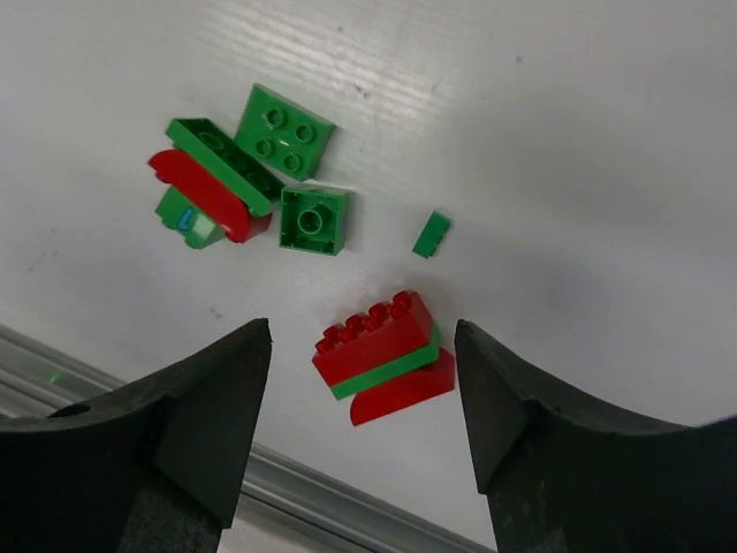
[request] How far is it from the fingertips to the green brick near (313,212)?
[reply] Roughly 9.9 cm
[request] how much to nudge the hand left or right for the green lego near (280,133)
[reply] Left by 4.4 cm
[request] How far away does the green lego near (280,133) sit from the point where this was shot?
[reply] Roughly 22.4 cm
